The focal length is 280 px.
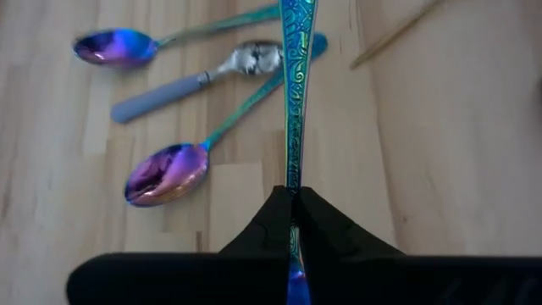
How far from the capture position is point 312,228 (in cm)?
7.9

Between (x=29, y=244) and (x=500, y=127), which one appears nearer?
(x=500, y=127)

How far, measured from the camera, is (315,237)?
7.7 cm

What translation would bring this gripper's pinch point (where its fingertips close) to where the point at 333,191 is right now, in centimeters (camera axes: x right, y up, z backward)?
(3.5, -0.8, -9.7)

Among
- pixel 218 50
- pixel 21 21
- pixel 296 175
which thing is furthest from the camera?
pixel 21 21

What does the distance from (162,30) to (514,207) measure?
0.33 metres

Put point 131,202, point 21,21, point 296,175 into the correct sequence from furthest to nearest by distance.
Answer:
point 21,21 → point 131,202 → point 296,175

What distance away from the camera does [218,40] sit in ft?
0.83

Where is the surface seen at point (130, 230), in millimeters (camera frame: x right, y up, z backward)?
(-114, -61, -218)

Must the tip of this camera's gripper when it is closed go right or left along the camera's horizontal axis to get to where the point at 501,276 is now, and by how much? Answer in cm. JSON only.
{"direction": "right", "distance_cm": 2.0}

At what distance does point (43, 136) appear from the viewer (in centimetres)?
25.0

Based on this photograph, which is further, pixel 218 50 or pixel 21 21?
pixel 21 21

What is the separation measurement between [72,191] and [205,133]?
0.411 feet

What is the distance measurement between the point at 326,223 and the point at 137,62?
241 mm

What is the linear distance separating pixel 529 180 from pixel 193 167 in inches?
9.57

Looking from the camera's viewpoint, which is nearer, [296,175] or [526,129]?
[296,175]

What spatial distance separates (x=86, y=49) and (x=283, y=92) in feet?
0.57

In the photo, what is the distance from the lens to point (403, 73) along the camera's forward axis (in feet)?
0.73

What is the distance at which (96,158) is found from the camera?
238 millimetres

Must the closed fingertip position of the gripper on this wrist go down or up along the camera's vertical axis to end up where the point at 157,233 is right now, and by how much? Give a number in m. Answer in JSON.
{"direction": "down", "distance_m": 0.043}

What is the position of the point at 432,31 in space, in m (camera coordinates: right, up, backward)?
(0.135, 0.104, -0.229)

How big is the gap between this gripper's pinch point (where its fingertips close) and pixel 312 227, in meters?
0.03

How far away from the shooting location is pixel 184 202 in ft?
0.72

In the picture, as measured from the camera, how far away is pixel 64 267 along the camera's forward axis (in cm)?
21.7

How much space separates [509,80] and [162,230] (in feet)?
0.97

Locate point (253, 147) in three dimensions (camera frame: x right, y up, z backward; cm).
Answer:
(-1.5, 0.6, -22.3)

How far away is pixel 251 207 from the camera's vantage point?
0.21 meters
